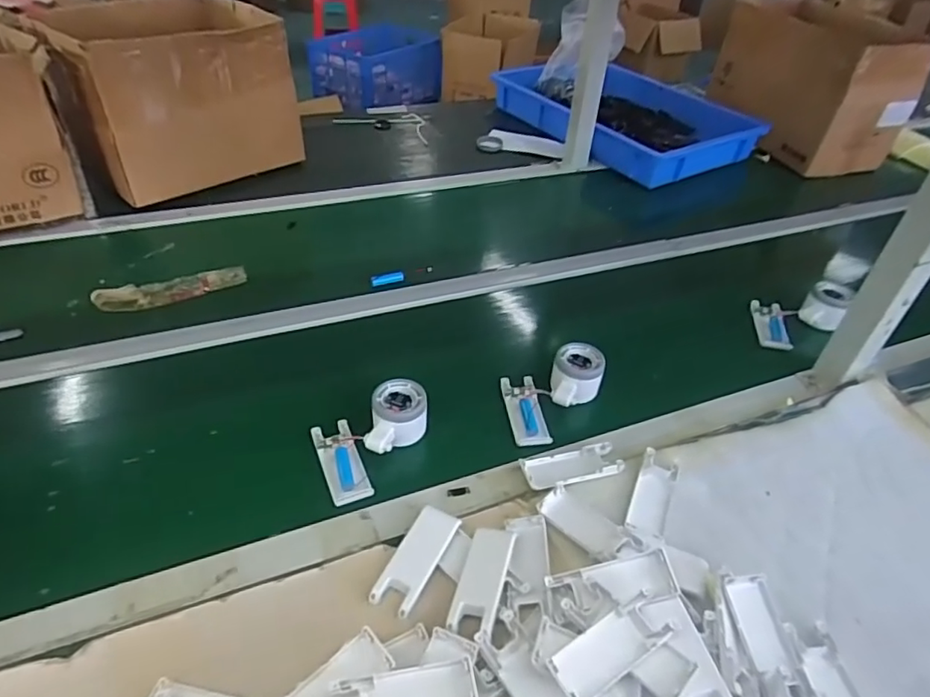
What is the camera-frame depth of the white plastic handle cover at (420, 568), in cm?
52.2
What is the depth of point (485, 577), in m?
0.497
